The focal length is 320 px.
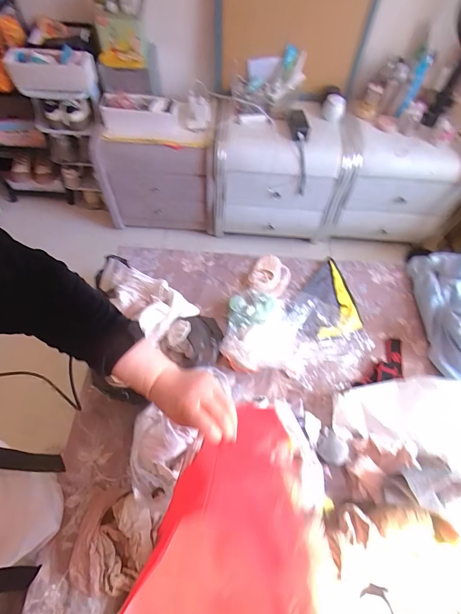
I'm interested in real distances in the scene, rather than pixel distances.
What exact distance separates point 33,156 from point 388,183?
1496 mm

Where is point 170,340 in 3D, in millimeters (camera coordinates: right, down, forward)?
(-126, 69, 684)

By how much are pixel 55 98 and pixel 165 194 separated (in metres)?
0.490

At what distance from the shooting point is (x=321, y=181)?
1253 mm

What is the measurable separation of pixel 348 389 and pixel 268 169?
0.850m

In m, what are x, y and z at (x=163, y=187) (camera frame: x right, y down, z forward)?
(-0.274, -0.490, 1.322)

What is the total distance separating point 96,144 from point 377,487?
1396mm

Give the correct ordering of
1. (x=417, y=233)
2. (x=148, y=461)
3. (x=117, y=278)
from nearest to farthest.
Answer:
(x=148, y=461) < (x=117, y=278) < (x=417, y=233)

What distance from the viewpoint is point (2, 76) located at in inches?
43.65

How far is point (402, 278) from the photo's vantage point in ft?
3.394

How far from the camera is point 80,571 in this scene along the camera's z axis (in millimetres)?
611

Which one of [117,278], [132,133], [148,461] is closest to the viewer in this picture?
[148,461]

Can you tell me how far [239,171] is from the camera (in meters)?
1.241

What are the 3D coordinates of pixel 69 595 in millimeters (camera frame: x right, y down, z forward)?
(-305, 544, 611)

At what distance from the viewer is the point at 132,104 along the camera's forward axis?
1.195 meters

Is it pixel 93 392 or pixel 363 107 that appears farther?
pixel 363 107

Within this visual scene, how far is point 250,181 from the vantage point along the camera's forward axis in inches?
50.05

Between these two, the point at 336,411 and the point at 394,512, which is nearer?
the point at 394,512

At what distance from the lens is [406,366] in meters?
0.881

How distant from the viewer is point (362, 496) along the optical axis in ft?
2.218

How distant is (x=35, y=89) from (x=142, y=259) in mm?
729

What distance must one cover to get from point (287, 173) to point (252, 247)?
0.444 m

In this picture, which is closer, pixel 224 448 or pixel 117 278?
pixel 224 448
